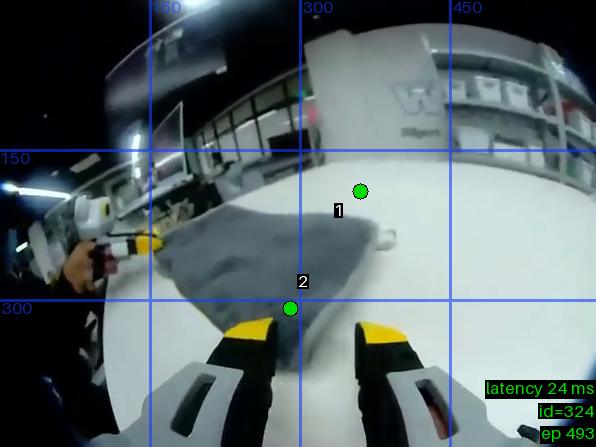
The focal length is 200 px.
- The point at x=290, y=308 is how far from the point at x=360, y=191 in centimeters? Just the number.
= 39.6
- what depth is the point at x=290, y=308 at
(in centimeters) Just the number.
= 12.8
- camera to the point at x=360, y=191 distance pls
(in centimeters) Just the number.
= 46.6
